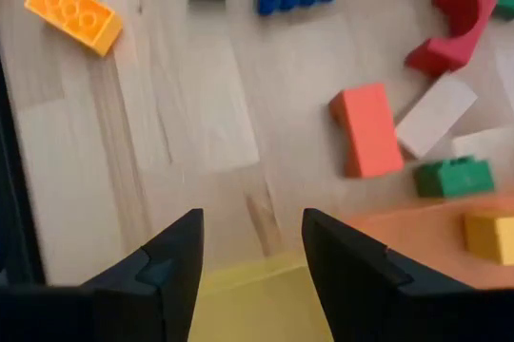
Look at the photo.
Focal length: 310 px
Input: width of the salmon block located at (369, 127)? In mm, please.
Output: 32 millimetres
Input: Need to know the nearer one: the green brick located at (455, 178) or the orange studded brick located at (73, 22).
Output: the green brick
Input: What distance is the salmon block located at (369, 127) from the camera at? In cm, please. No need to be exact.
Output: 21 centimetres
